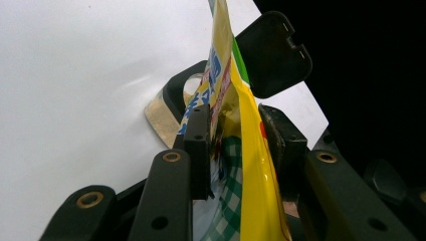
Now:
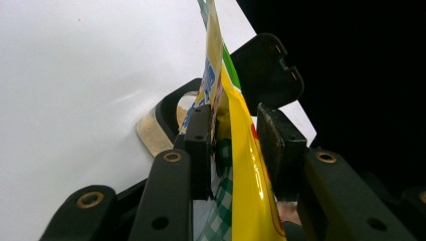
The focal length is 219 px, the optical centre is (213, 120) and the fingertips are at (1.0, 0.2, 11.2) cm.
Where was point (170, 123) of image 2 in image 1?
[177, 103]
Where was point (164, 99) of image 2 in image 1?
[171, 81]
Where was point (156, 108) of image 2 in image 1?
[163, 90]
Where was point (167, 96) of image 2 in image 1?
[173, 77]
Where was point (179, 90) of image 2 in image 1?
[185, 72]
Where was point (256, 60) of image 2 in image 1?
[263, 40]
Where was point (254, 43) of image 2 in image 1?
[261, 22]
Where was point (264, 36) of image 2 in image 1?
[271, 14]
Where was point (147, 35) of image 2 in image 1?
[155, 22]
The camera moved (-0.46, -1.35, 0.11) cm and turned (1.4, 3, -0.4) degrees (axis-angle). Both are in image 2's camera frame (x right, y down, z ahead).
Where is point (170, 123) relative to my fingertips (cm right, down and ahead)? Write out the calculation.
In image 1: (177, 103)
Lens distortion: small
Without the rotation = (177, 103) rotated by (-1.4, -3, 0.4) degrees = (165, 108)
Parallax in y = 108 - 123 = -15 px
Pixels from centre = 108 - 120 = -12 px
Depth = (focal length * move down - pixels from centre * move ahead) / parallax = (219 * (-1.35) - (-12) * 0.11) / (-15) = (-295.65 - (-1.32)) / (-15) = -294.33 / (-15) = 19.6 cm
Right of the camera = (x - centre x) * depth / focal length = (170 - 213) * 19.6 / 219 = -3.8 cm
Down from the camera = (y - centre y) * depth / focal length = (123 - 120) * 19.6 / 219 = 0.3 cm
Offset = (right, down, depth) - fingertips = (-3.8, 0.3, 19.6) - (1.0, 0.2, 11.2) = (-4.8, 0.1, 8.4) cm
If I closed now, would that point be between the fingertips? no
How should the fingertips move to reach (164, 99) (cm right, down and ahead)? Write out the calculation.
In image 1: (171, 81)
Lens distortion: small, but the shift is too small to rely on once the turn is undone
Depth by eye ~ 20.7 cm
Right of the camera = (x - centre x) * depth / focal length = (164 - 213) * 20.7 / 219 = -4.6 cm
Down from the camera = (y - centre y) * depth / focal length = (99 - 120) * 20.7 / 219 = -2.0 cm
Offset = (right, down, depth) - fingertips = (-4.6, -2.0, 20.7) - (1.0, 0.2, 11.2) = (-5.6, -2.2, 9.5) cm
If I closed now, would that point be between the fingertips? no
